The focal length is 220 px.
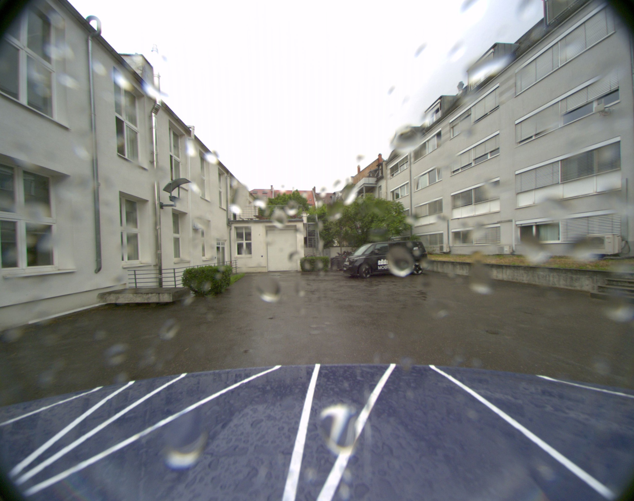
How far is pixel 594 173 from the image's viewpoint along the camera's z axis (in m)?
10.3

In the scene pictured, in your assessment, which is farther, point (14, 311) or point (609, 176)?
point (609, 176)

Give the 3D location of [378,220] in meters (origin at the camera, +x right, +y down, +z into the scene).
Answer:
(6.11, -3.32, 22.74)

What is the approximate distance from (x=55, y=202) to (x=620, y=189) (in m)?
20.0

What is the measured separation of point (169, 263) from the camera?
31.5 ft

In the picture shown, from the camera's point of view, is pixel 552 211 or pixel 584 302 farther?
pixel 552 211

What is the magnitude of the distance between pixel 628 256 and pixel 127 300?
1837 cm

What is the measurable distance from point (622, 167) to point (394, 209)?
1566 centimetres

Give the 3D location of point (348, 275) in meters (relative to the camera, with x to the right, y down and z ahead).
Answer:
(1.71, 1.24, 12.54)

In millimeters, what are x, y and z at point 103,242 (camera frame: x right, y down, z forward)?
(-6307, -324, 6531)

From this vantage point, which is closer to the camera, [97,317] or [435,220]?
[97,317]

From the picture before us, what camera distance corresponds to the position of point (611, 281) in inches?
240

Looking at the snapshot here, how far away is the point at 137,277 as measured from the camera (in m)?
7.79

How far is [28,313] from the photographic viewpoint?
476 centimetres

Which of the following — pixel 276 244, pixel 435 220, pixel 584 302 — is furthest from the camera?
pixel 435 220

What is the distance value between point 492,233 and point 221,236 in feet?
62.0

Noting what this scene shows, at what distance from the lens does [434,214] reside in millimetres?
21169

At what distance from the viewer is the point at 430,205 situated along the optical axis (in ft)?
71.5

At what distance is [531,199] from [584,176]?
218cm

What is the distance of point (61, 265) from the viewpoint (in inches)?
219

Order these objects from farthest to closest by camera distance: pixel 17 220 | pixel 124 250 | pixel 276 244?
pixel 276 244, pixel 124 250, pixel 17 220

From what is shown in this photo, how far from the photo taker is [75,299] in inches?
225

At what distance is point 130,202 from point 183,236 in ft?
10.7
